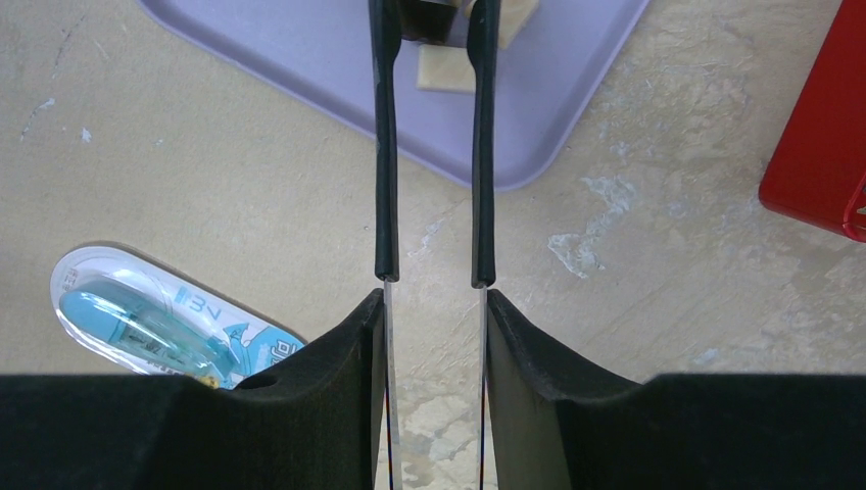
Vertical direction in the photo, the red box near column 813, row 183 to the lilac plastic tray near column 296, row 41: up.
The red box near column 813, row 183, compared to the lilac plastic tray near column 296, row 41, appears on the right side in the image.
